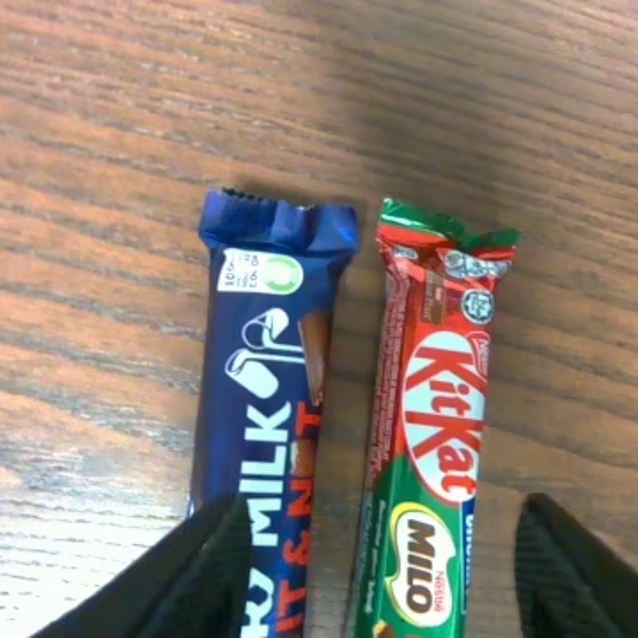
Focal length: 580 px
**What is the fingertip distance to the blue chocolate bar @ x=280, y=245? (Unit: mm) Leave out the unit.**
76

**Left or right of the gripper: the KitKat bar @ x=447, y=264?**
right

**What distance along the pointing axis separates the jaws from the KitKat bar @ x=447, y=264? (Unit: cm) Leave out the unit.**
7.2

